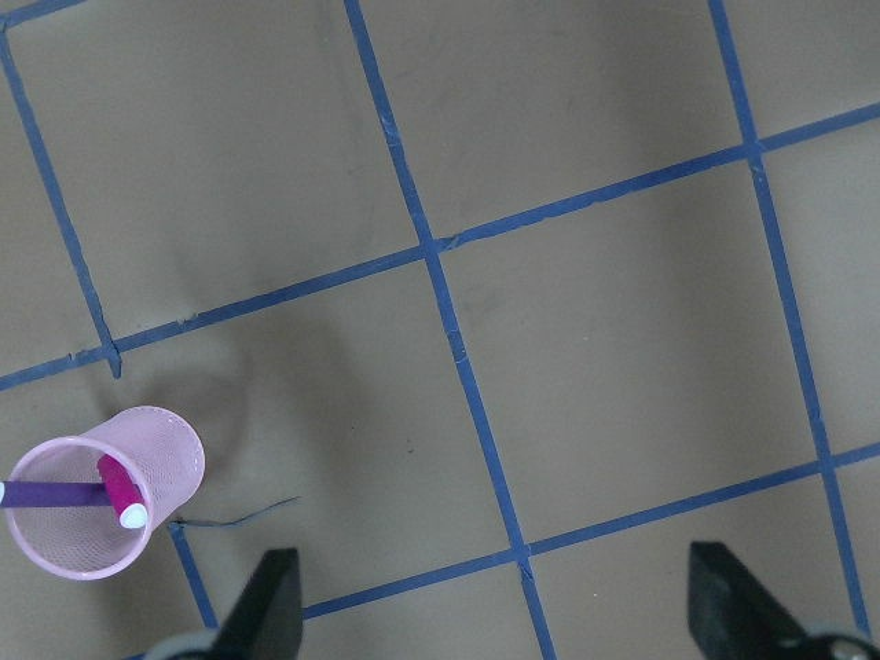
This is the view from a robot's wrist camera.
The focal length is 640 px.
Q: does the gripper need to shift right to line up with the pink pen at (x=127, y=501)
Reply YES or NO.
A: NO
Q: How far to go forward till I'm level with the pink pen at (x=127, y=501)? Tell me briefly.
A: The pink pen at (x=127, y=501): 228mm.
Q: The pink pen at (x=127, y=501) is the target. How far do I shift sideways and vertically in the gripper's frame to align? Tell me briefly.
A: Move the gripper 208mm left and 74mm down.
